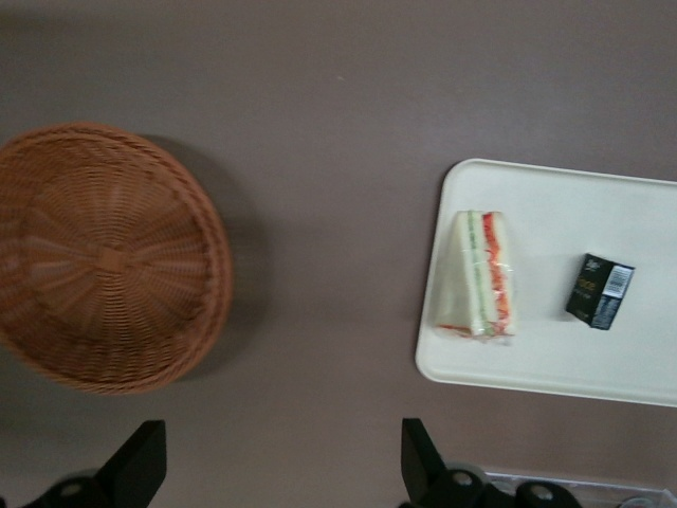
- Report the point-to-point distance between the surface at (306, 224) and the tray at (624, 361).
- 42.1 cm
- Estimate the camera's range to the surface at (112, 418).
- 53.0 cm
- What is the direct line distance between the surface at (104, 47) and the surface at (646, 417)?
- 77.3 cm
- Say which is more distant from the camera: the tray at (624, 361) or the surface at (215, 250).
- the tray at (624, 361)
